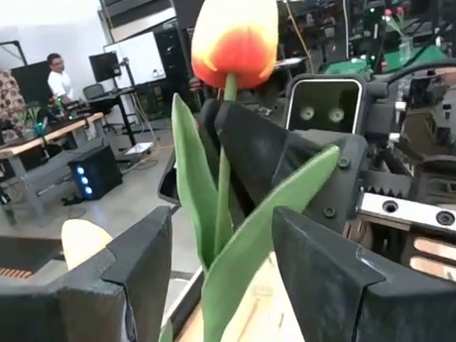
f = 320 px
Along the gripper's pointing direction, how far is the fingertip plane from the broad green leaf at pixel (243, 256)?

0.009 metres

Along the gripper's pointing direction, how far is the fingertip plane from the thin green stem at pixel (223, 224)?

0.019 metres

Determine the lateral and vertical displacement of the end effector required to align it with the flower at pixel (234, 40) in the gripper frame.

right 0.005 metres, up 0.059 metres

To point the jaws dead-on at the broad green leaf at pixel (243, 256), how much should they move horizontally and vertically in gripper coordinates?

right 0.010 metres, down 0.020 metres

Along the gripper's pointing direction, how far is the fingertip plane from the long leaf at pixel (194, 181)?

0.026 metres

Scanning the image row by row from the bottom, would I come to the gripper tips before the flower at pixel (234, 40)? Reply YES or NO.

YES

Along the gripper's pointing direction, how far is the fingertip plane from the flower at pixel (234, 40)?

0.029 metres

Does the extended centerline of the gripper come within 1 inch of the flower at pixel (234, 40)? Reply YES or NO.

NO

